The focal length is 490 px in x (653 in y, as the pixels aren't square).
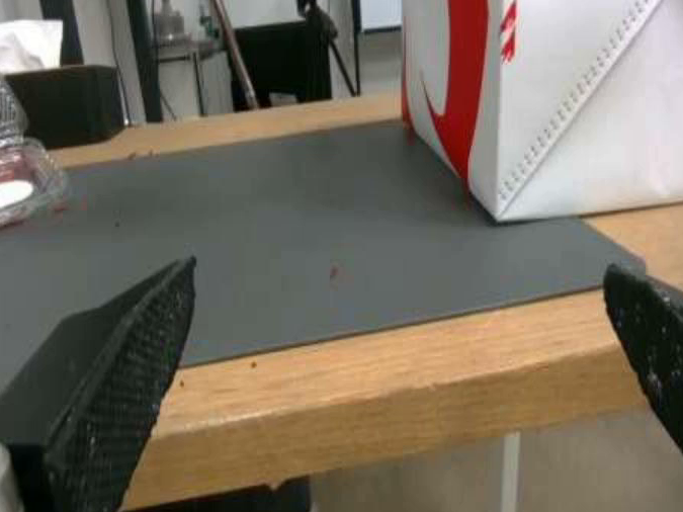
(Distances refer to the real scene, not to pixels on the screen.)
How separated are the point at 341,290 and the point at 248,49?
2.72 metres

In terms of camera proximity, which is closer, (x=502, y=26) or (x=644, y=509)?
(x=502, y=26)

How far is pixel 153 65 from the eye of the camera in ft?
4.62

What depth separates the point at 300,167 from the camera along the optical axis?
440 mm

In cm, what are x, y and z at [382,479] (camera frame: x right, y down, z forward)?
(10.7, 43.1, 125.8)

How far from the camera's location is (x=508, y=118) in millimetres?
252

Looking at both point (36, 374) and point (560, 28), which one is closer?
point (36, 374)

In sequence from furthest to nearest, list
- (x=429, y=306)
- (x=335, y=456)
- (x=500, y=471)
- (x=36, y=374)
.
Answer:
(x=500, y=471)
(x=429, y=306)
(x=335, y=456)
(x=36, y=374)

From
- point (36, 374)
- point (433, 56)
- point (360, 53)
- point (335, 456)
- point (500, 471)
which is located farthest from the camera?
point (360, 53)

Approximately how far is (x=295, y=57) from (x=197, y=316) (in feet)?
8.71

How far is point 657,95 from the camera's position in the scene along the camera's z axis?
25.1 cm

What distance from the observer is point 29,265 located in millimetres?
315

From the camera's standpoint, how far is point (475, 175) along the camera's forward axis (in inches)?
11.28

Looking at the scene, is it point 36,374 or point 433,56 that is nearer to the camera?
point 36,374

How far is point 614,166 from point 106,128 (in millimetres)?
666

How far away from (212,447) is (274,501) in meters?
1.06

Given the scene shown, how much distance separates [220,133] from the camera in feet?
2.15

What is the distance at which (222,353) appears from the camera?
196 millimetres

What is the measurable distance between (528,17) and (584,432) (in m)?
1.27

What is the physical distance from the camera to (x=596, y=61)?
0.808ft

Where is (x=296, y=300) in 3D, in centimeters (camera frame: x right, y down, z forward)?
(-2.0, 1.6, 22.7)

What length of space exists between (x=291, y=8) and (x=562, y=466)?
2220mm

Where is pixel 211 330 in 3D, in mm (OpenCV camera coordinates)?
(-56, 24, 214)
